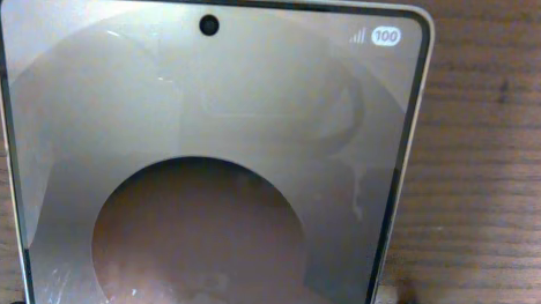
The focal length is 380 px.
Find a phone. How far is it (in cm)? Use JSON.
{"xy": [209, 109], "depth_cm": 7.4}
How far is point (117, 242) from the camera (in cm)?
8.4
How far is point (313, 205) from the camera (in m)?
0.082
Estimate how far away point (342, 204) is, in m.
0.082
